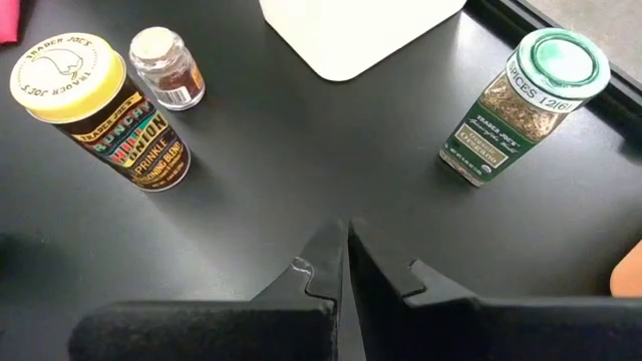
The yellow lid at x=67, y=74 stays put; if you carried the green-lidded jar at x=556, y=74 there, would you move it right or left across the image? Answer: Left
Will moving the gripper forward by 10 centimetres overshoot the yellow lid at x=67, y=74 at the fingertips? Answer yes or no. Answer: Yes
